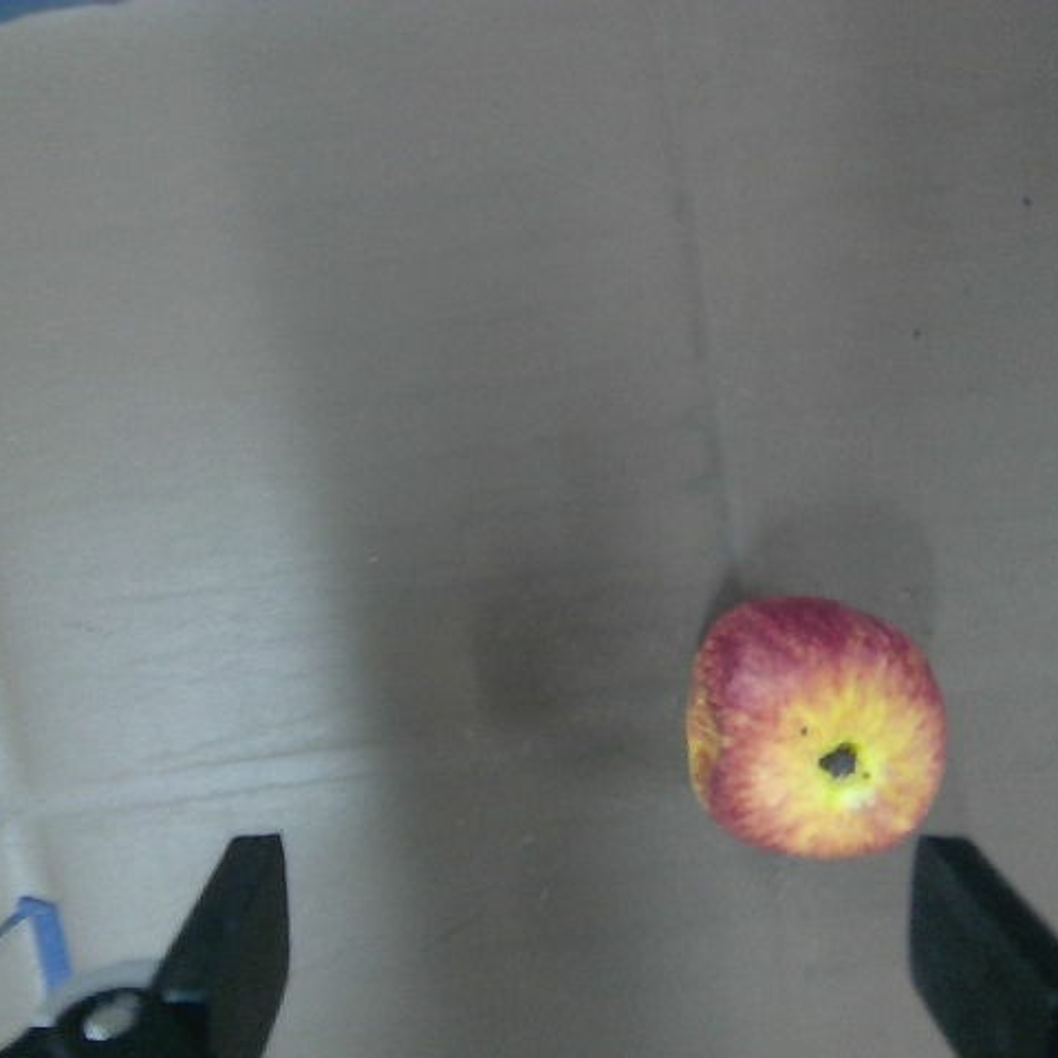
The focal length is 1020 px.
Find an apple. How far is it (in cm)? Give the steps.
Position in the image: (818, 717)
Edges: (815, 598), (815, 856)
Size in pixels = 856 - 598 = 258 px
Actual size: about 6.5 cm
Distance from the camera = focal length * actual size / size in pixels = 1020 * 6.5 / 258 = 25.7 cm
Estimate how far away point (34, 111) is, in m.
0.293
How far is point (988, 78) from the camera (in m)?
0.289
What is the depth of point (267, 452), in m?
0.304
